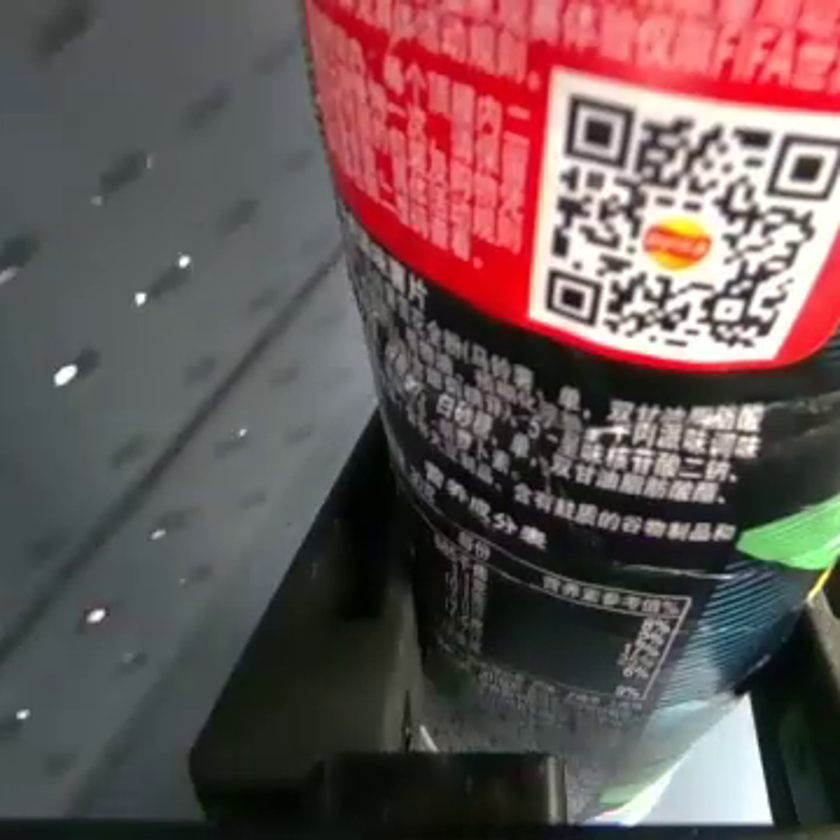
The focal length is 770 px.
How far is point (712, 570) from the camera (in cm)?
6.4
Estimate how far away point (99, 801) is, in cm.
17.3
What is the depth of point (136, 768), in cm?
17.8
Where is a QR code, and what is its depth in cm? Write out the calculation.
Position in the image: (701, 187)
Edge pixels: (541, 203), (829, 247)
Apparent span = √((829 - 541)² + (247 - 203)²) = 291 px
Physical span ≈ 1.6 cm
Distance from the camera = focal length × physical span / apparent span = 770 × 1.6 / 291 = 4.2 cm
